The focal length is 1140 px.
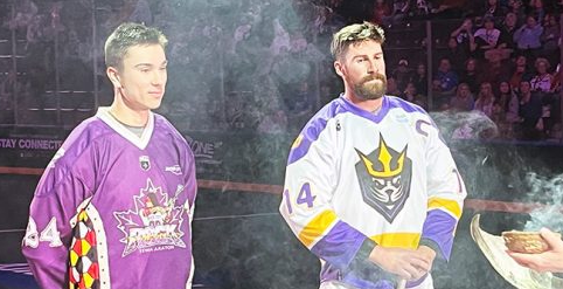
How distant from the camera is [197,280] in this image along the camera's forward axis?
9847 millimetres

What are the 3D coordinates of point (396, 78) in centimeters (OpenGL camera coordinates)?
(137, 78, -1355)

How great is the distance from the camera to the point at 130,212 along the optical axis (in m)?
4.37

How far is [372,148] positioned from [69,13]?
13.0 m

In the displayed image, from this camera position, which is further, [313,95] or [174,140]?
[313,95]

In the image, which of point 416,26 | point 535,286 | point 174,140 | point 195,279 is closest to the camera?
point 535,286

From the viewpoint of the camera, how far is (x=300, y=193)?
15.7 ft

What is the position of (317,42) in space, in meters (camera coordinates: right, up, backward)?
(0.44, 1.26, -14.13)

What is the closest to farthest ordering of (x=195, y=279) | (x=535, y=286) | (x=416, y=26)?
1. (x=535, y=286)
2. (x=195, y=279)
3. (x=416, y=26)

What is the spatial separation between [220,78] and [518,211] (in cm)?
422

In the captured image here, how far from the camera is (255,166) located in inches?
604

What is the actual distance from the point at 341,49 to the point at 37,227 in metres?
1.49

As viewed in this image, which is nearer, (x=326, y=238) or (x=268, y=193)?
(x=326, y=238)

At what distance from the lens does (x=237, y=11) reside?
14.4m

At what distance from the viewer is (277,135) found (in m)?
14.2

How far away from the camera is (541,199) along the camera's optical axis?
526 inches

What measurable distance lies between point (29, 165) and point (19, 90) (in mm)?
1282

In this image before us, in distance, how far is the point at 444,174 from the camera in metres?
4.95

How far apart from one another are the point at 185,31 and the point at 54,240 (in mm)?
10708

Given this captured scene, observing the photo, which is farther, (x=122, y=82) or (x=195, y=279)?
(x=195, y=279)

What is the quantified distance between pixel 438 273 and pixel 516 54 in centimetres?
376

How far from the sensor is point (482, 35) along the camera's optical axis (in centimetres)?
1307

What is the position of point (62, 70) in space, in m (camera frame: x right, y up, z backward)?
(-3.30, 1.11, -17.42)
